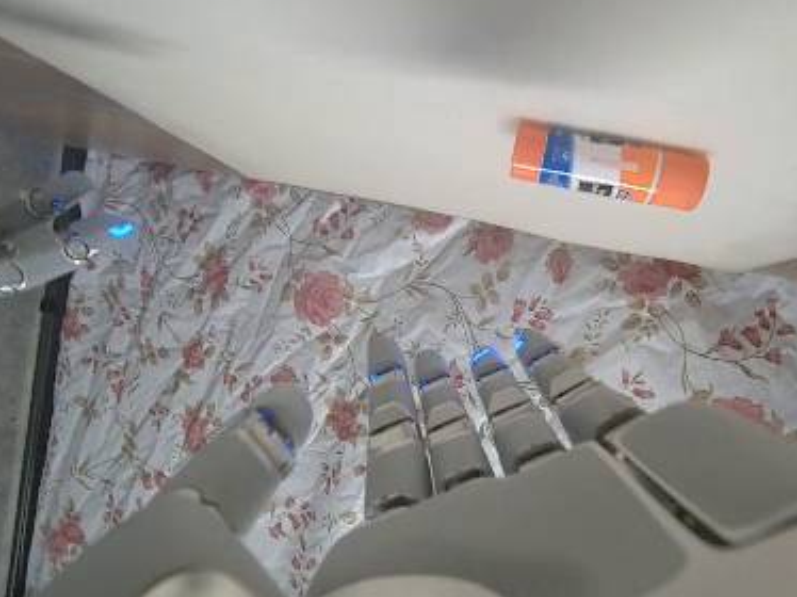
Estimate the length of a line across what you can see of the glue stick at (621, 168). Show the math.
True span ≈ 10.7 cm
Edge pixels: (512, 149), (707, 184)
Span in the image = √((707 − 512)² + (184 − 149)²) = 198 px
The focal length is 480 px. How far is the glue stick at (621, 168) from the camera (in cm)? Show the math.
Depth = focal length × true span ÷ span in the image = 480 × 10.7 ÷ 198 = 25.9 cm
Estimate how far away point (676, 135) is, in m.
0.24
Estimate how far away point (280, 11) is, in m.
0.21
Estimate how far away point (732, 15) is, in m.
0.15
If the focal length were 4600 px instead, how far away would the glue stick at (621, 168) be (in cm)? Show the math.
Depth = focal length × true span ÷ span in the image = 4600 × 10.7 ÷ 198 = 248.6 cm
